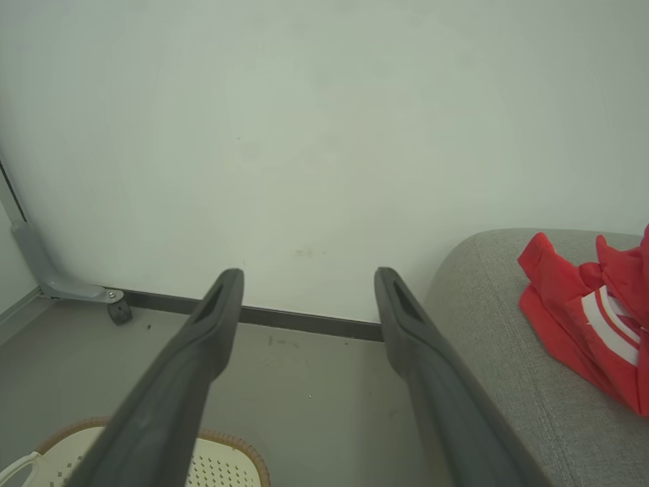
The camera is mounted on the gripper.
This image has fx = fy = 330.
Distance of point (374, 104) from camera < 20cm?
no

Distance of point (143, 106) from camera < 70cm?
yes

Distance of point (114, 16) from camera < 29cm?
no

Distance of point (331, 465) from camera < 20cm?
no

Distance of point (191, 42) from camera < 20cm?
no

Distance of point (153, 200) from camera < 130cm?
yes

